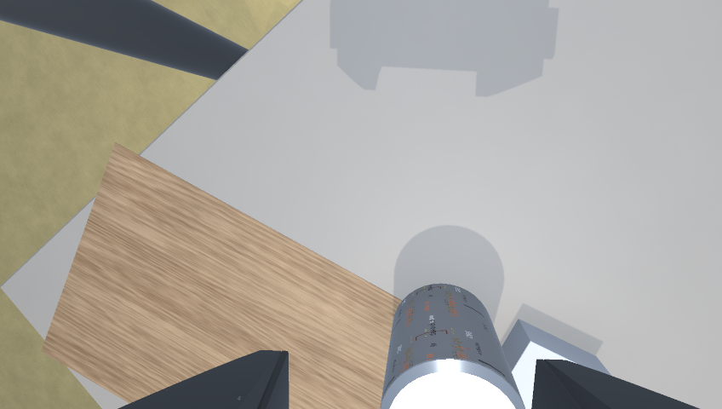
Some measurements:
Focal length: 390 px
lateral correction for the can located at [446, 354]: Right.
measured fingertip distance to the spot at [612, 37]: 0.27 meters.
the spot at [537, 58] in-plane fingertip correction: 0.10 meters to the right / 0.11 meters up.
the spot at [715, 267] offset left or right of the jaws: 0.22 meters to the right.
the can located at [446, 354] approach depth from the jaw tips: 0.10 meters.
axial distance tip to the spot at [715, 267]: 0.18 meters.
